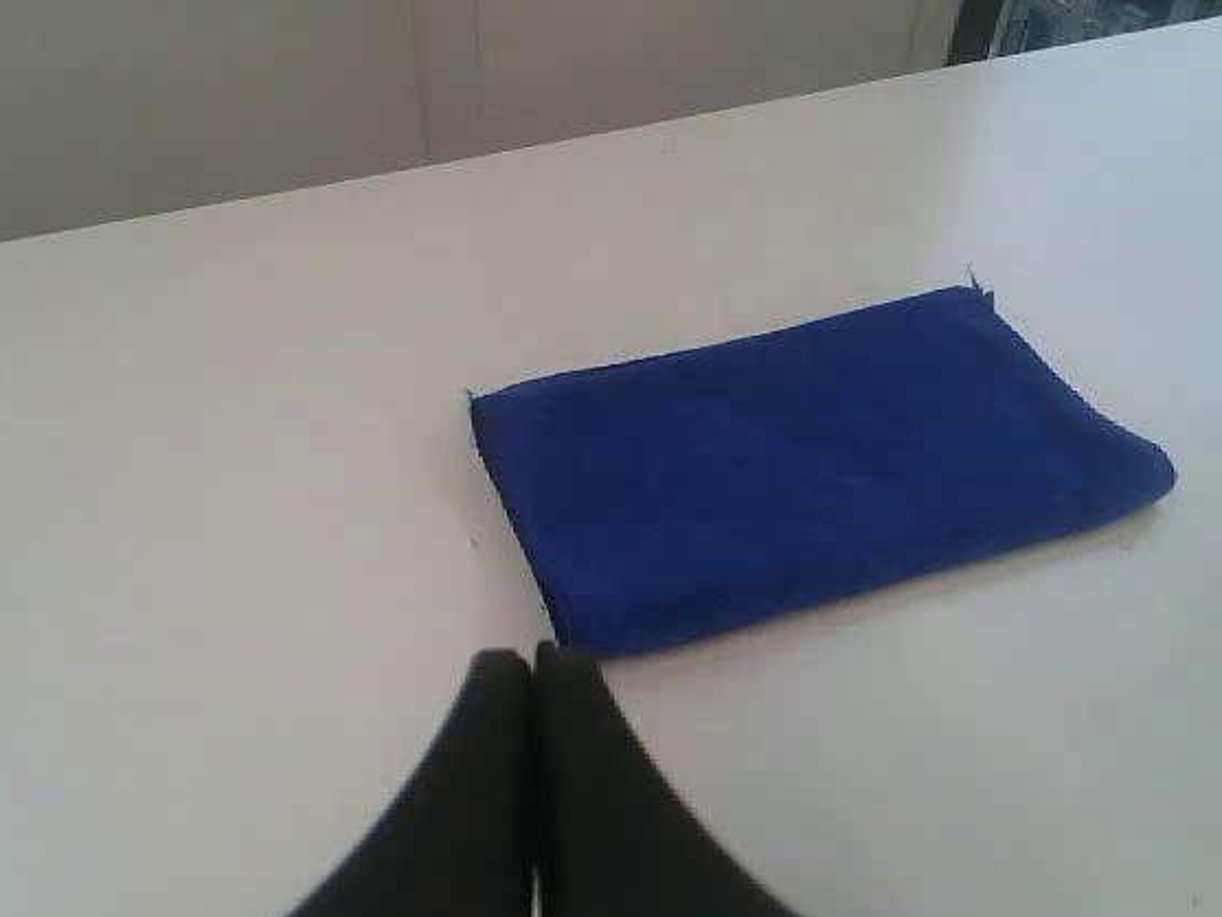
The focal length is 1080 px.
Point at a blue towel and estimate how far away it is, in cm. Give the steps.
Pixel: (817, 459)
Edges: (516, 533), (1084, 400)
Size in the image = √((1084 − 516)² + (533 − 400)²) = 583 px
Real size ≈ 28.4 cm
Depth = focal length × real size / size in the image = 1080 × 28.4 / 583 = 52.6 cm
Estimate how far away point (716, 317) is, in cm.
60.9
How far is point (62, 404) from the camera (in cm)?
57.9
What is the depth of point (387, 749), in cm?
41.6
